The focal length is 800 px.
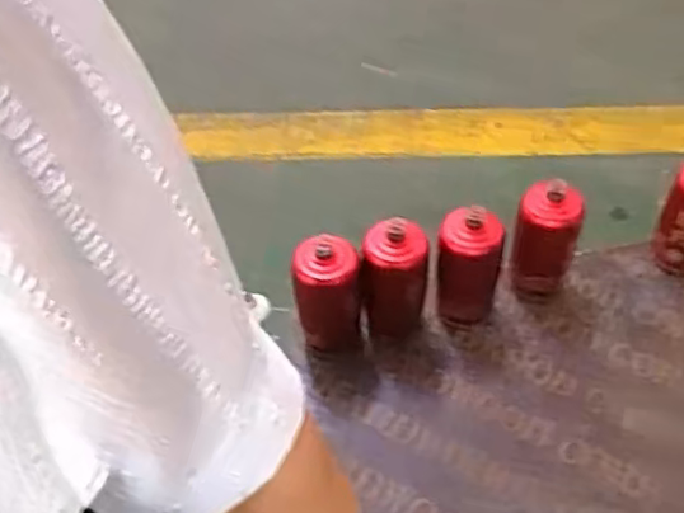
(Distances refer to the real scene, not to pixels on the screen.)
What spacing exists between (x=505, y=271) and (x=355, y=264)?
23.1 centimetres

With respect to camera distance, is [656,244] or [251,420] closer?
[251,420]

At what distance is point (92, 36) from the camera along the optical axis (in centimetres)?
18.2

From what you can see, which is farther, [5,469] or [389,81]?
[389,81]

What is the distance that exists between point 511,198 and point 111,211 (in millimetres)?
1139

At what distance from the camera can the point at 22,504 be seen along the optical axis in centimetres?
17.9

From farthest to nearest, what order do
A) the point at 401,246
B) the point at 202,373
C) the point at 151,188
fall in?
the point at 401,246
the point at 202,373
the point at 151,188

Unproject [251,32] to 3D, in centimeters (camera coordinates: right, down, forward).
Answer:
(-18.2, -45.3, 162.5)

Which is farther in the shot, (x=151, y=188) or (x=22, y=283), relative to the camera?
(x=151, y=188)

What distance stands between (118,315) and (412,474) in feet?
2.452

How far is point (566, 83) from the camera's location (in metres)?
1.656

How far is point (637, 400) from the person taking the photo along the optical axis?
0.945 m

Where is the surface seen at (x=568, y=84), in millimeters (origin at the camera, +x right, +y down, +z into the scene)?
(479, -363, 1654)

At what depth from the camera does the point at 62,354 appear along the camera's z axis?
18.2 cm

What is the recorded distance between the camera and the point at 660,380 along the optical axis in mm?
957

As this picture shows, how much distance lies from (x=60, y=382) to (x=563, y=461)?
0.815m

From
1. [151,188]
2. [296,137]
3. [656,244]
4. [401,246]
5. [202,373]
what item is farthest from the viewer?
[296,137]

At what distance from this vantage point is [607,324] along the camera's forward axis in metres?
1.003

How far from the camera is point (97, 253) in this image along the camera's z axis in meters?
0.197

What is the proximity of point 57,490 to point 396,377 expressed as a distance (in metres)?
0.811

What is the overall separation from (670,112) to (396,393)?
0.750 meters

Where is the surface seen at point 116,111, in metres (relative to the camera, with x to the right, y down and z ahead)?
(-0.053, -0.034, 0.193)

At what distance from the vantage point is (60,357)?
0.182 metres
